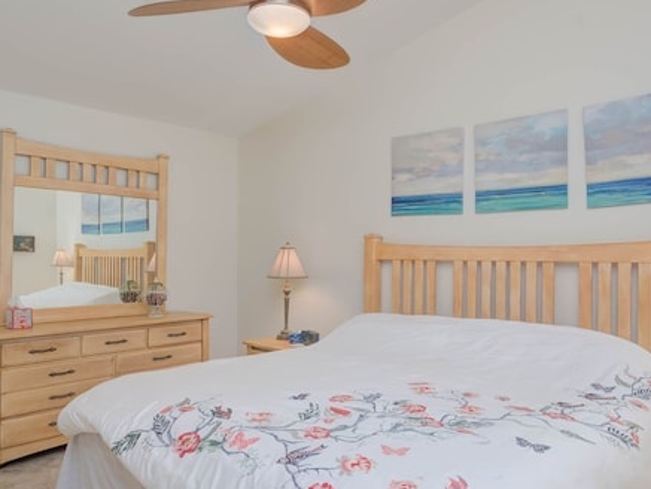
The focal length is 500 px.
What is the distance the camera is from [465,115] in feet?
10.5

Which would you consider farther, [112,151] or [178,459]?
[112,151]

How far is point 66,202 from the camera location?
3.66 metres

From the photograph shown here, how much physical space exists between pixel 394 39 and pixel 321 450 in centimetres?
292

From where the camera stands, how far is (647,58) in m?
2.50

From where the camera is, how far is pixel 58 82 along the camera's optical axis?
339 centimetres

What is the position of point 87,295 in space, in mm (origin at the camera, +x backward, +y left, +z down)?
(-3729, 1725, 371)

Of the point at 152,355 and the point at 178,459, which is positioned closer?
the point at 178,459

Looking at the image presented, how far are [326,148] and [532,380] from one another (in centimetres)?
246

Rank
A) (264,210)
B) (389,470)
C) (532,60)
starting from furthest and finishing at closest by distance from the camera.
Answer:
(264,210)
(532,60)
(389,470)

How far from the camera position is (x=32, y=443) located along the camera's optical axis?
10.2 feet

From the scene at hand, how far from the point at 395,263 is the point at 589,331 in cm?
135

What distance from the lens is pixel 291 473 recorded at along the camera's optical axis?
124 centimetres

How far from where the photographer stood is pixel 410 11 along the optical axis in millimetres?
3150

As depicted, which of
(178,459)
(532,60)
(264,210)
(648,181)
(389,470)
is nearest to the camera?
(389,470)

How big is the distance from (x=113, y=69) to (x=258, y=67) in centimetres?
94

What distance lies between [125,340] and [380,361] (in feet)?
6.30

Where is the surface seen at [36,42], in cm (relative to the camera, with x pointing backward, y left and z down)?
(-295, 166, -116)

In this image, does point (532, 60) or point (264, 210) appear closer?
point (532, 60)

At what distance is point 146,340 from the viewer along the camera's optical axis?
3.66 meters

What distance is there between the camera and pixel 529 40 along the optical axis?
2.93 meters

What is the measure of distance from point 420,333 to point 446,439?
137 centimetres

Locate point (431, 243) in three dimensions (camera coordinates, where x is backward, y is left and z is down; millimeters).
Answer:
(-3339, -708, -6)
